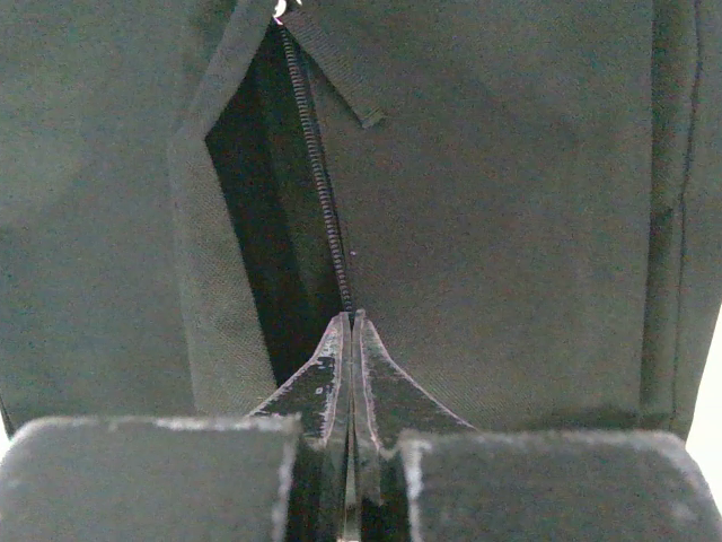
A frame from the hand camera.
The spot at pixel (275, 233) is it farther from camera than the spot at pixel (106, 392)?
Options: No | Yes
No

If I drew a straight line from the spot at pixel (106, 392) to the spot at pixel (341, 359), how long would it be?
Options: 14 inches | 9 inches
9 inches

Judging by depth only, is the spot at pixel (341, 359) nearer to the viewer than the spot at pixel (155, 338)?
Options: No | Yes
Yes

